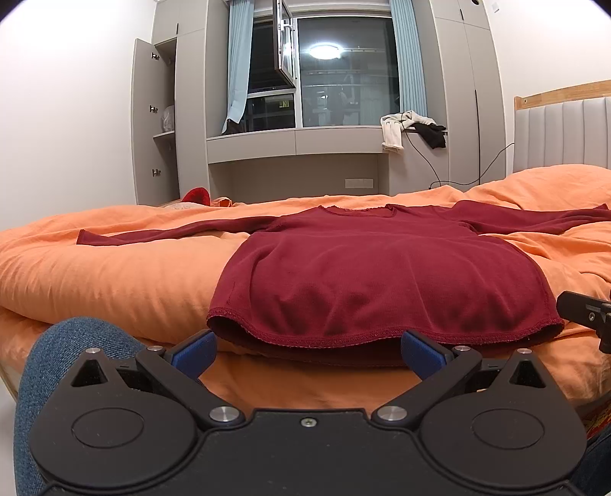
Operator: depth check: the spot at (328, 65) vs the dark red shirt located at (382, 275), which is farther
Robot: The spot at (328, 65)
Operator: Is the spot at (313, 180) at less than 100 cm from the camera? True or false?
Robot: False
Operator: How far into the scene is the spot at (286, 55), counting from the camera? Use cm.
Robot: About 204.6 cm
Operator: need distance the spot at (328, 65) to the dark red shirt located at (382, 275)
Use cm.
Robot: About 299.7 cm
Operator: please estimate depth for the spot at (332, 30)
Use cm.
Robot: About 227.1 cm
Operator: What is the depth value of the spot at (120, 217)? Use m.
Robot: About 0.665 m
